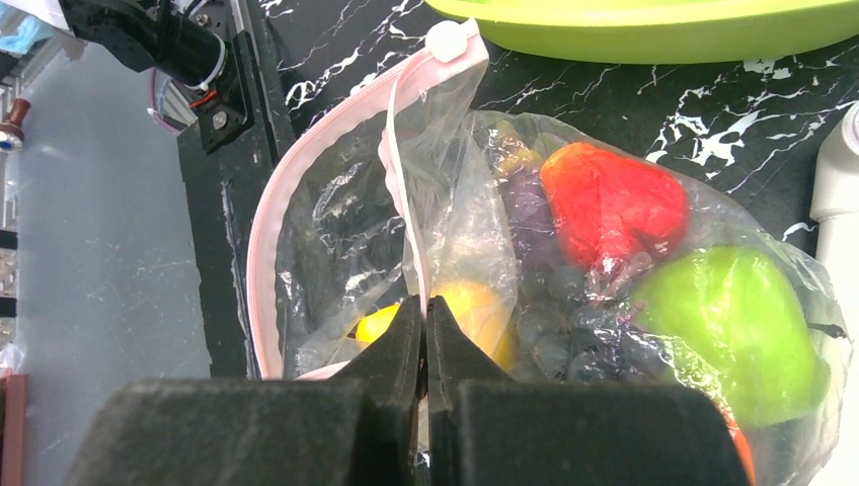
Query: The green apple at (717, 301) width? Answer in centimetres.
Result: 5.3 centimeters
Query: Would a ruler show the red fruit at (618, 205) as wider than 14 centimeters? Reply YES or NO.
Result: NO
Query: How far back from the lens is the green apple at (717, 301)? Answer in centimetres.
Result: 16.3 centimeters
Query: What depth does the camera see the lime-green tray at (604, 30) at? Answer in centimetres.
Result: 21.3 centimeters
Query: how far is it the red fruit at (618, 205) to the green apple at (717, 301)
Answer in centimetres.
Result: 5.4 centimeters
